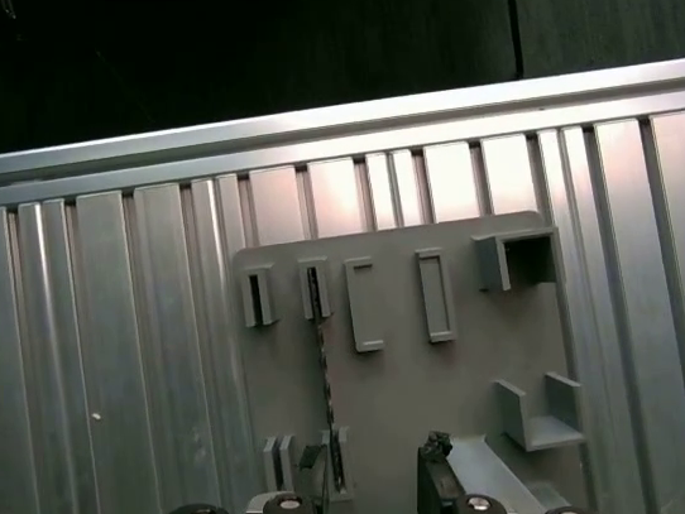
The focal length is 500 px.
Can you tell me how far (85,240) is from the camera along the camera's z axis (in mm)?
335

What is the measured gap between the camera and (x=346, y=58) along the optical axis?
3.736ft

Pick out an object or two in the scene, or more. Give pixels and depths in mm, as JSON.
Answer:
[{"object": "holder plate", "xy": [439, 383], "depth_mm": 328}, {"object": "ram", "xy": [327, 388], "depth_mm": 322}]

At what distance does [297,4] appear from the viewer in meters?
1.150

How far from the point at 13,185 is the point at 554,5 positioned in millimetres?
1216

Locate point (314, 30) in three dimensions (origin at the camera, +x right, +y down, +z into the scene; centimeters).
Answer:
(-6.6, -52.2, 114.5)

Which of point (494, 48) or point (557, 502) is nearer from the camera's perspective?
point (557, 502)

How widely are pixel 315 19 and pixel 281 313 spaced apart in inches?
39.67

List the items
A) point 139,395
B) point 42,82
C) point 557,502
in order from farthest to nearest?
1. point 42,82
2. point 139,395
3. point 557,502

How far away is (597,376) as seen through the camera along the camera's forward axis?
33.8 cm

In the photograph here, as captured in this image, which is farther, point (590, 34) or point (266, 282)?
point (590, 34)

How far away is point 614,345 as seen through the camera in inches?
13.34

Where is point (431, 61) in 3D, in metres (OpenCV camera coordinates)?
(0.203, -0.448, 1.138)

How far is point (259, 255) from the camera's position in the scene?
0.331 meters

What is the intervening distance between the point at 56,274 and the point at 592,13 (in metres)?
1.271

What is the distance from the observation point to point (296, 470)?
0.317 meters

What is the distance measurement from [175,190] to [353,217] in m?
0.122

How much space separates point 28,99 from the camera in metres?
1.136
